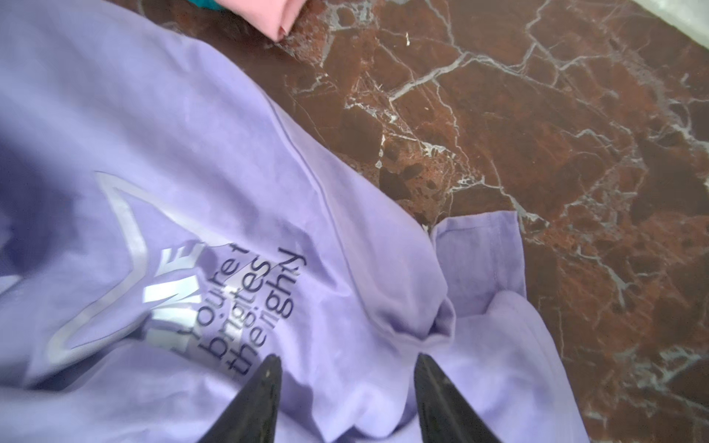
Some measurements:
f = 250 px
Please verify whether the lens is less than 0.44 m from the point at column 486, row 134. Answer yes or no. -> Yes
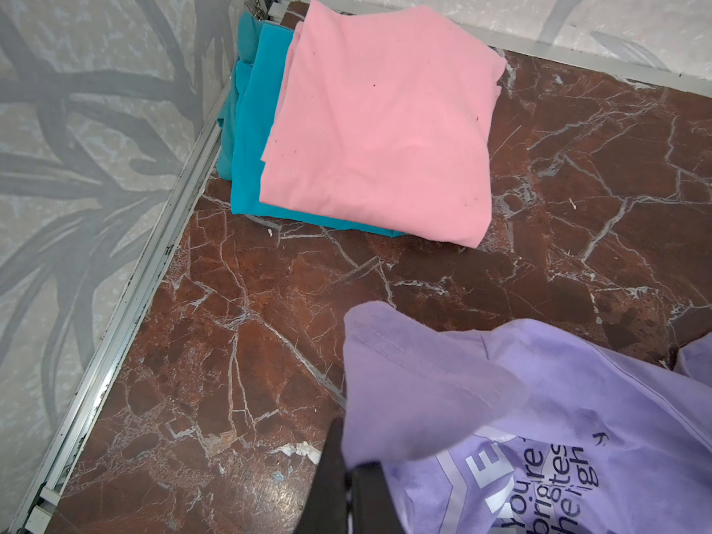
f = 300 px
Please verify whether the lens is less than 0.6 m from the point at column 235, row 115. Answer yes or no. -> Yes
